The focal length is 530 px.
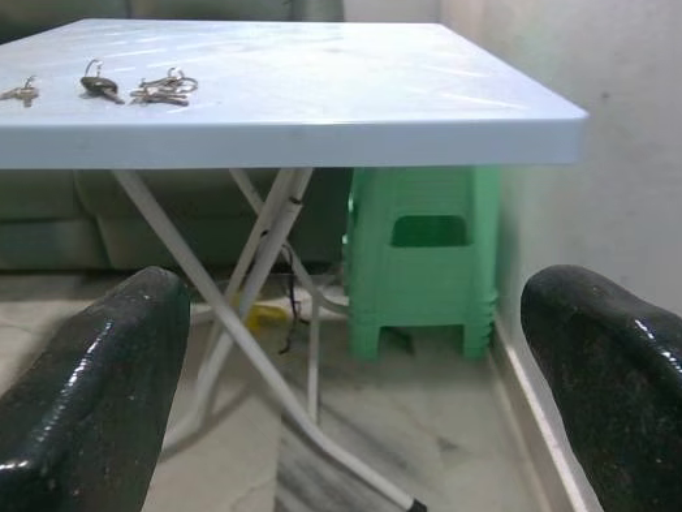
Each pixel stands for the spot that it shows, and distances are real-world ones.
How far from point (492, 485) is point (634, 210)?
0.56m

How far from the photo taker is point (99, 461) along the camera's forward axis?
6.3 centimetres

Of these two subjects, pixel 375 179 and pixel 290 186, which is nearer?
pixel 290 186

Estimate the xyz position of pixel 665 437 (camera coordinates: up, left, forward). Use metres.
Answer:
(-0.022, -0.040, 0.065)

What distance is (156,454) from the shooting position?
8.6cm

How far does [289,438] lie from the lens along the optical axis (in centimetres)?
104.8

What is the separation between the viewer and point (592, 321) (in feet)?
0.26

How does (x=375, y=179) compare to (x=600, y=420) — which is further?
(x=375, y=179)

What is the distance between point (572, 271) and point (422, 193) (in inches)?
40.03

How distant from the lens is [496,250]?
1259mm

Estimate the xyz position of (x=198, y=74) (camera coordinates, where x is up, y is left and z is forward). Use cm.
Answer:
(20.2, 16.0, 57.9)

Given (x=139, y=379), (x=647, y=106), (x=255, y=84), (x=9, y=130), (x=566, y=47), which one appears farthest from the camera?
(x=566, y=47)

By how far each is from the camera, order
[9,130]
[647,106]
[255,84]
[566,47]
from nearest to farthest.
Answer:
[9,130], [255,84], [647,106], [566,47]

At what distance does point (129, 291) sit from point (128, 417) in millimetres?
22

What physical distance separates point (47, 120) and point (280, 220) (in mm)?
370

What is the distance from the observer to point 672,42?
648 millimetres

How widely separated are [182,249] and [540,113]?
50.0cm

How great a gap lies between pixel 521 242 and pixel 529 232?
51 millimetres

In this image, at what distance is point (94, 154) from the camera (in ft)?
1.49

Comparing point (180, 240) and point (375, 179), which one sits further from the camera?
point (375, 179)

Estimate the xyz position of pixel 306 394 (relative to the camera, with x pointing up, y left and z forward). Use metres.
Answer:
(-0.307, 0.078, 1.158)

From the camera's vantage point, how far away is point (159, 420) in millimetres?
87

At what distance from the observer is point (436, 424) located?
1.09m
